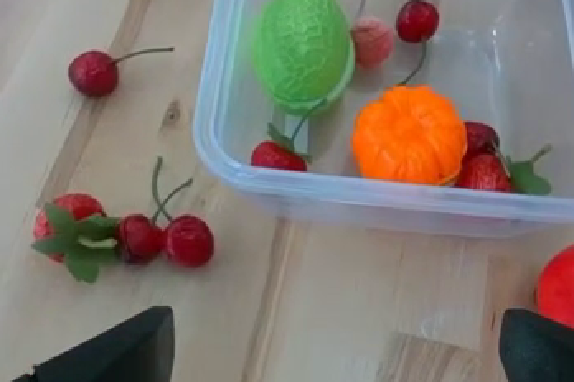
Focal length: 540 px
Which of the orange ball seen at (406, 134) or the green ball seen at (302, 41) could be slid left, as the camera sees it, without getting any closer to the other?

the green ball

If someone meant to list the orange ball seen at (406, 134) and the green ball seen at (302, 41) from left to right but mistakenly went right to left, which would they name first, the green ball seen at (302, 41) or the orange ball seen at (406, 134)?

the orange ball

